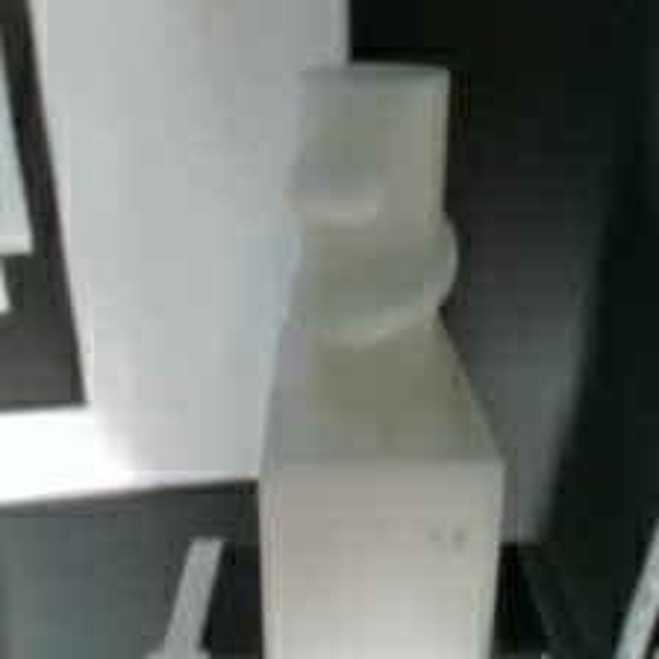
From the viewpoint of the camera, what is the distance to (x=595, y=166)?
8.6cm

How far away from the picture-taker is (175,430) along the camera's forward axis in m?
0.095

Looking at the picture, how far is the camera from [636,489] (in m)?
0.101

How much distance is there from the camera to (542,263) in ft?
0.295

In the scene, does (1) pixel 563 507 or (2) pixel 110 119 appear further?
(1) pixel 563 507

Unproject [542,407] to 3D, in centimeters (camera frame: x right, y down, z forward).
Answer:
(4.3, 1.0, 9.7)

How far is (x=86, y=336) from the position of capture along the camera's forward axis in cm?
9.0

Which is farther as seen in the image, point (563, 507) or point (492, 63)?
point (563, 507)

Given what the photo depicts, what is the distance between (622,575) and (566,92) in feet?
0.213

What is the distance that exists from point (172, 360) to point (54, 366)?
23mm

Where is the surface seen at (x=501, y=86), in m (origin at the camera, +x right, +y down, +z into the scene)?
(0.030, -0.024, 0.082)

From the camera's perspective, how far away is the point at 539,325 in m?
0.093

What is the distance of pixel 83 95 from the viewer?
0.265 ft

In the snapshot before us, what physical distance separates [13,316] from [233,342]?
0.137 ft

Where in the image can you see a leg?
(380, 525)

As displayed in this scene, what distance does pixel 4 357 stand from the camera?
3.57 inches
